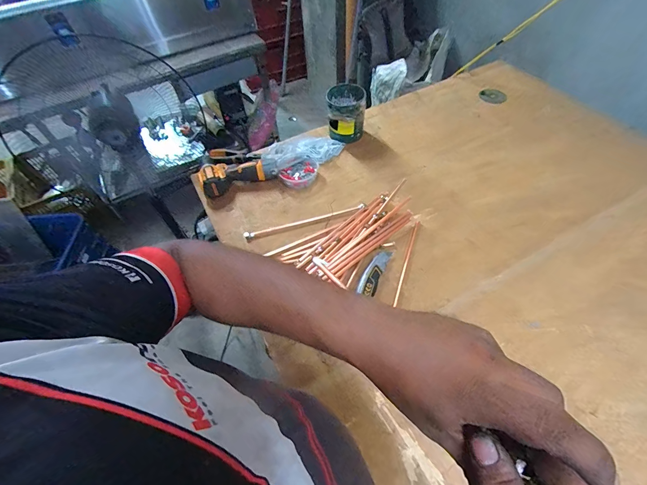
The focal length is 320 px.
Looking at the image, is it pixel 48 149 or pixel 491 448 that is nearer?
pixel 491 448

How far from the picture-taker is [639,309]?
0.615 m

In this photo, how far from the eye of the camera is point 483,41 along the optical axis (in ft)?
3.962

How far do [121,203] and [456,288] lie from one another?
6.152 ft

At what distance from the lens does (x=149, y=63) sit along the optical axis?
144.6cm

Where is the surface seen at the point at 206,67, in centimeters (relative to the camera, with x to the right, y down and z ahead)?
(-54.0, -81.0, 146.1)

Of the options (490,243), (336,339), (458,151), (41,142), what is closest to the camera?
(336,339)

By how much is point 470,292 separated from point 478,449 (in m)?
0.512

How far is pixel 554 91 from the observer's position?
3.465 ft

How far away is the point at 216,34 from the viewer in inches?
58.85

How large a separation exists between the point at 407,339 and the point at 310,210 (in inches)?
24.10

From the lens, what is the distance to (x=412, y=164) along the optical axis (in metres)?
0.901

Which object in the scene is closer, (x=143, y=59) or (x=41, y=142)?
(x=143, y=59)

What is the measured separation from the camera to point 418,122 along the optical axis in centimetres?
101.5

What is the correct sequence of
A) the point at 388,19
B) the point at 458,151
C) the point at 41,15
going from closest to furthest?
the point at 458,151 → the point at 41,15 → the point at 388,19

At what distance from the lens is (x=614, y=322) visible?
61.0 centimetres

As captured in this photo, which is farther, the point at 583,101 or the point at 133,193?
the point at 133,193

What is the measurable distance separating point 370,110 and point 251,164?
45.5 cm

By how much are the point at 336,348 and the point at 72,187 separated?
201.9 centimetres

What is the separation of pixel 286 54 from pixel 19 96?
179.9 centimetres

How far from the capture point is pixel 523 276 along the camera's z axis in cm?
67.1

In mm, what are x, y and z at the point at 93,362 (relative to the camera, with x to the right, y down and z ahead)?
(-138, 72, 190)

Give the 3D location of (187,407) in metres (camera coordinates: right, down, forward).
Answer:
(-0.087, 0.106, 0.203)
